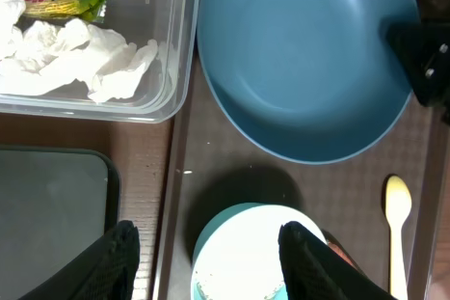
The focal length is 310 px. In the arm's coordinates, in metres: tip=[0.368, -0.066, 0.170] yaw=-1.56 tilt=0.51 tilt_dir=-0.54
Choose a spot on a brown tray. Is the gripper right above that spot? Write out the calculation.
Brown tray: pixel (225, 174)
Going straight down, the gripper lands at: (146, 161)
Gap right in the image ≈ 0.070 m
Gap up in the image ≈ -0.013 m
Image right, in the arm's axes = (cos(yaw), sin(yaw)) = (cos(-1.56), sin(-1.56)) = (0.011, -1.000)
Image up, in the arm's axes = (-sin(yaw), cos(yaw)) = (1.000, 0.011)
Move = gap right · image right + gap up · image up = 0.070 · (0.011, -1.000) + (-0.013) · (1.000, 0.011) = (-0.012, -0.070) m
New position = tip + move = (0.368, -0.066) + (-0.012, -0.070) = (0.356, -0.136) m
Distance to move = √((-0.012)² + (-0.070)²) = 0.071 m
Lined up (within 0.02 m)? 0.071 ≥ 0.02, so no
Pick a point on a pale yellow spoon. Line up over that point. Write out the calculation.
Pale yellow spoon: pixel (396, 190)
Going straight down, the gripper lands at: (146, 161)
Gap right in the image ≈ 0.259 m
Gap up in the image ≈ -0.037 m
Image right, in the arm's axes = (cos(yaw), sin(yaw)) = (cos(-1.56), sin(-1.56)) = (0.011, -1.000)
Image up, in the arm's axes = (-sin(yaw), cos(yaw)) = (1.000, 0.011)
Move = gap right · image right + gap up · image up = 0.259 · (0.011, -1.000) + (-0.037) · (1.000, 0.011) = (-0.034, -0.259) m
New position = tip + move = (0.368, -0.066) + (-0.034, -0.259) = (0.334, -0.325) m
Distance to move = √((-0.034)² + (-0.259)²) = 0.261 m
Lined up already (within 0.02 m)? 0.261 ≥ 0.02, so no
